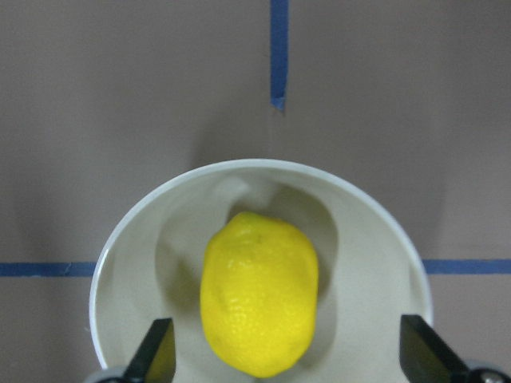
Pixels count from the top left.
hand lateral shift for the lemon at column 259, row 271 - left by 0.4 inches
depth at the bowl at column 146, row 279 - 7.9 inches
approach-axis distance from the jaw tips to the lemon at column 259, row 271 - 0.5 inches
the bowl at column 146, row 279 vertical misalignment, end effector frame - up by 0.2 inches
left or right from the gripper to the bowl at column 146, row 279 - left
